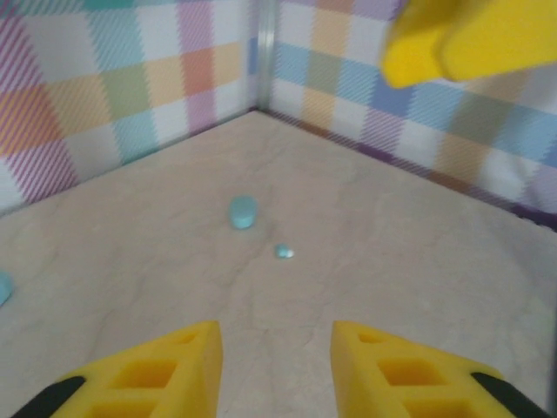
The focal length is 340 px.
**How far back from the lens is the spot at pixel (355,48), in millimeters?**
Approximately 743 mm.

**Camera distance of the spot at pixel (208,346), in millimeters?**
79 mm or so.

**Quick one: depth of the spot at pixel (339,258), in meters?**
Close to 0.50 m.

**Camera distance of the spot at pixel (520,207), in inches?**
Its depth is about 27 in.

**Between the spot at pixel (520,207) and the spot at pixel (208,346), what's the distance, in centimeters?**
It comes to 80 cm.

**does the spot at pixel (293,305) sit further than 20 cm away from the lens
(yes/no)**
Yes

